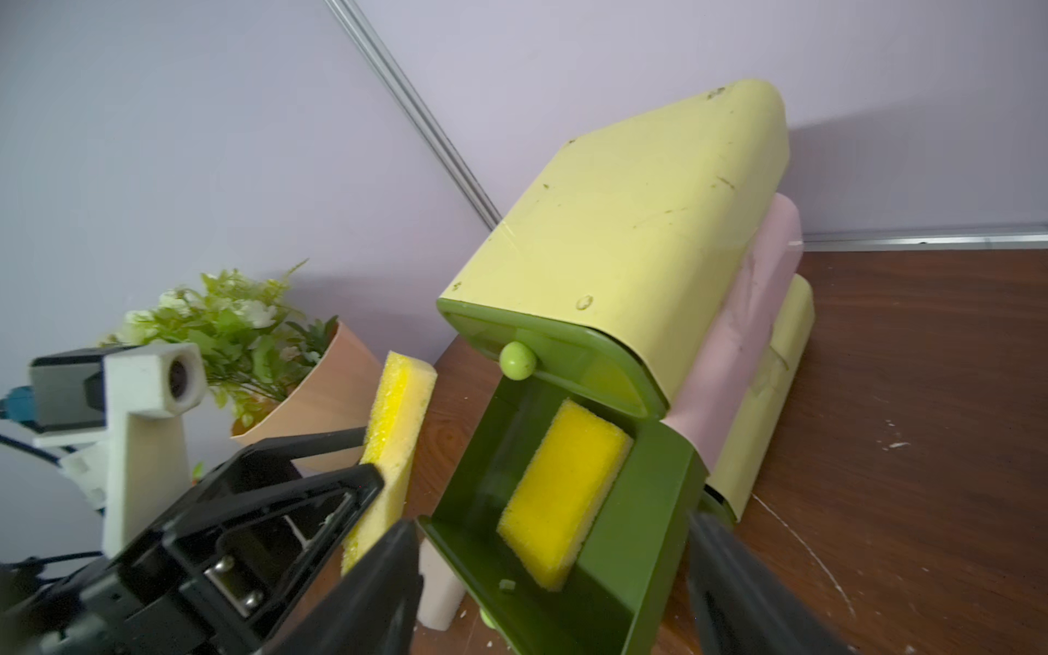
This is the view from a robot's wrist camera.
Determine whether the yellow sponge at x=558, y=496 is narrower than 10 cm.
Yes.
